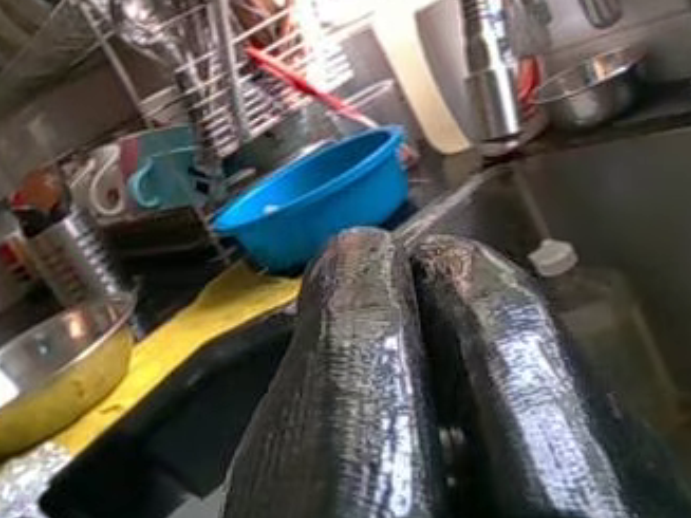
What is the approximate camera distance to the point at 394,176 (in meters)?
0.615

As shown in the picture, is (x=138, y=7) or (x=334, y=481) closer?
(x=334, y=481)

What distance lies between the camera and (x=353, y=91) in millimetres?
757

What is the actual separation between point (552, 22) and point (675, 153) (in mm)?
135

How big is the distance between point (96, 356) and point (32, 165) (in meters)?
0.608

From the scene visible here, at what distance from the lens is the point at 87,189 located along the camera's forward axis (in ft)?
2.752

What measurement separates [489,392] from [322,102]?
69.5cm

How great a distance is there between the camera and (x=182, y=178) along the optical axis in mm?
780

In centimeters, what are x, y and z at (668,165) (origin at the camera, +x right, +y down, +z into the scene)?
(22.6, -6.6, 59.2)

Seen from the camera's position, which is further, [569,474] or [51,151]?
[51,151]

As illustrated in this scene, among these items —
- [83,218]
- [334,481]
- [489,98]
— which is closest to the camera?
[334,481]

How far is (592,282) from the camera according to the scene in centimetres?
62.3

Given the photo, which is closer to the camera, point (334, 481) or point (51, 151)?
point (334, 481)

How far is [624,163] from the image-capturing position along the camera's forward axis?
0.588 m

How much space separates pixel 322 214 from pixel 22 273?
67.8 cm

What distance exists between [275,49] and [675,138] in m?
0.351

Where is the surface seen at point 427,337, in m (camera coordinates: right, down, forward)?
(0.007, 0.007, 0.079)

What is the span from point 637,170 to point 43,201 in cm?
56.9

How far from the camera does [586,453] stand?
0.061 m

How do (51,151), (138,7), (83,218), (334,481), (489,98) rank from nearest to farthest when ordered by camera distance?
(334,481)
(489,98)
(138,7)
(83,218)
(51,151)

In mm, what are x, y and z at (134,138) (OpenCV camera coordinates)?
(-201, -114, 787)

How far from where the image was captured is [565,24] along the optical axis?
0.622 m

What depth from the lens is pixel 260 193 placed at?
68.2 centimetres
